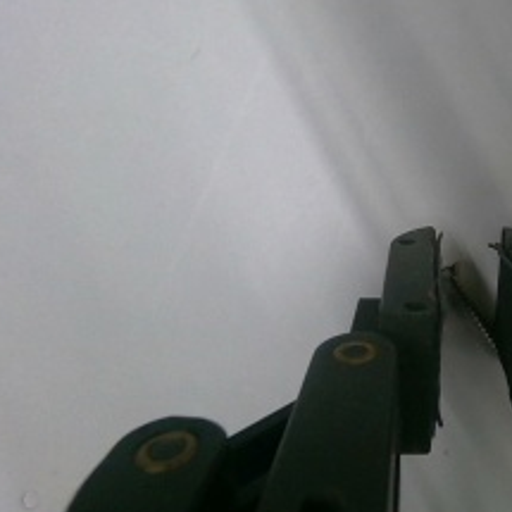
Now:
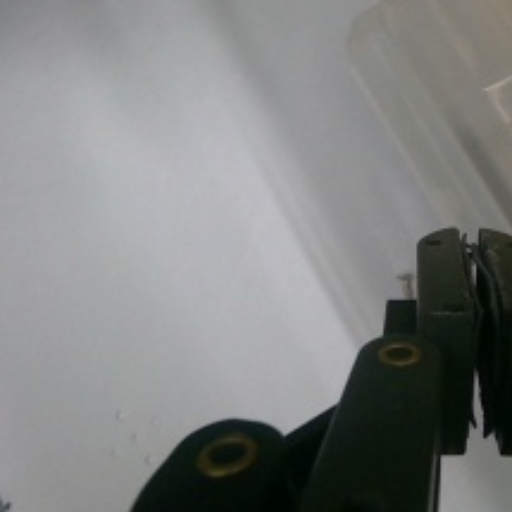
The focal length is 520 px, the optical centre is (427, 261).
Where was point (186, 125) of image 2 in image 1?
out of view
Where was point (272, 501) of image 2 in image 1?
on the gripper
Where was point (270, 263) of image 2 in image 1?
[263, 191]
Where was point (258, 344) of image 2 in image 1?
[237, 352]
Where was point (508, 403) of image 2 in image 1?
on the gripper
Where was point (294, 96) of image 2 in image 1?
out of view
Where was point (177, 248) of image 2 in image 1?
[81, 158]
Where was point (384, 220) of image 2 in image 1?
[490, 112]
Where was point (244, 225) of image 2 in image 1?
[212, 115]
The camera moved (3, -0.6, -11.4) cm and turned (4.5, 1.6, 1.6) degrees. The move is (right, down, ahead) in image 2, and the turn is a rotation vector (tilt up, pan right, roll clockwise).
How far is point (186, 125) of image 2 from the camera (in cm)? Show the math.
Match in image 1: out of view, so can't triangulate
Depth ≈ 23.9 cm
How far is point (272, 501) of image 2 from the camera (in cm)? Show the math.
Match in image 1: it moves with the camera, so can't triangulate
Depth ≈ 5.3 cm
